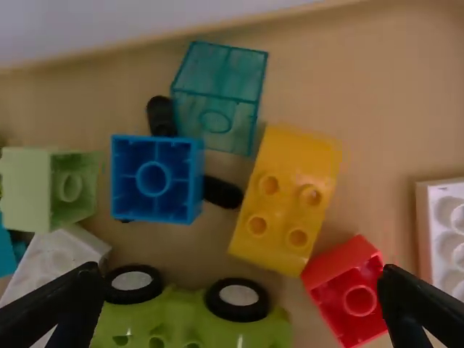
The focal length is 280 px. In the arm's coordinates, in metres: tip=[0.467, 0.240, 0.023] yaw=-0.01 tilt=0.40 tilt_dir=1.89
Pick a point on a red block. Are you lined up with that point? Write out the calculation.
Red block: pixel (347, 291)
Going straight down, the gripper lands at: (246, 256)
Gap right in the picture: about 0.040 m
Gap up in the picture: about -0.012 m
Picture right, in the arm's axes = (cos(yaw), sin(yaw)) = (cos(-0.01), sin(-0.01)) = (1.000, -0.010)
Picture up, in the arm's axes = (-sin(yaw), cos(yaw)) = (0.010, 1.000)
Move = gap right * picture right + gap up * picture up = 0.040 * (1.000, -0.010) + (-0.012) * (0.010, 1.000) = (0.040, -0.012) m
New position = tip + move = (0.467, 0.240) + (0.040, -0.012) = (0.507, 0.228) m
Distance to move = sqrt(0.040^2 + (-0.012)^2) = 0.042 m
Lined up (within 0.02 m)? 0.042 >= 0.02, so no
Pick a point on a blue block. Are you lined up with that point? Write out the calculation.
Blue block: pixel (157, 179)
Going straight down, the gripper lands at: (246, 256)
Gap right in the picture: about -0.034 m
Gap up in the picture: about 0.032 m
Picture right, in the arm's axes = (cos(yaw), sin(yaw)) = (cos(-0.01), sin(-0.01)) = (1.000, -0.010)
Picture up, in the arm's axes = (-sin(yaw), cos(yaw)) = (0.010, 1.000)
Move = gap right * picture right + gap up * picture up = -0.034 * (1.000, -0.010) + 0.032 * (0.010, 1.000) = (-0.034, 0.032) m
New position = tip + move = (0.467, 0.240) + (-0.034, 0.032) = (0.433, 0.272) m
Distance to move = sqrt((-0.034)^2 + 0.032^2) = 0.047 m
Lined up (within 0.02 m)? 0.047 >= 0.02, so no
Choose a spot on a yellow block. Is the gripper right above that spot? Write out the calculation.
Yellow block: pixel (288, 199)
Going straight down, the gripper lands at: (246, 256)
Gap right in the picture: about 0.017 m
Gap up in the picture: about 0.024 m
Picture right, in the arm's axes = (cos(yaw), sin(yaw)) = (cos(-0.01), sin(-0.01)) = (1.000, -0.010)
Picture up, in the arm's axes = (-sin(yaw), cos(yaw)) = (0.010, 1.000)
Move = gap right * picture right + gap up * picture up = 0.017 * (1.000, -0.010) + 0.024 * (0.010, 1.000) = (0.017, 0.024) m
New position = tip + move = (0.467, 0.240) + (0.017, 0.024) = (0.484, 0.264) m
Distance to move = sqrt(0.017^2 + 0.024^2) = 0.029 m
Lined up (within 0.02 m)? 0.029 >= 0.02, so no
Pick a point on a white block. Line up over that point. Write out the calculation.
White block: pixel (444, 232)
Going straight down, the gripper lands at: (246, 256)
Gap right in the picture: about 0.081 m
Gap up in the picture: about 0.009 m
Picture right, in the arm's axes = (cos(yaw), sin(yaw)) = (cos(-0.01), sin(-0.01)) = (1.000, -0.010)
Picture up, in the arm's axes = (-sin(yaw), cos(yaw)) = (0.010, 1.000)
Move = gap right * picture right + gap up * picture up = 0.081 * (1.000, -0.010) + 0.009 * (0.010, 1.000) = (0.081, 0.008) m
New position = tip + move = (0.467, 0.240) + (0.081, 0.008) = (0.548, 0.248) m
Distance to move = sqrt(0.081^2 + 0.008^2) = 0.081 m
Lined up before the move (within 0.02 m)? 0.081 >= 0.02, so no
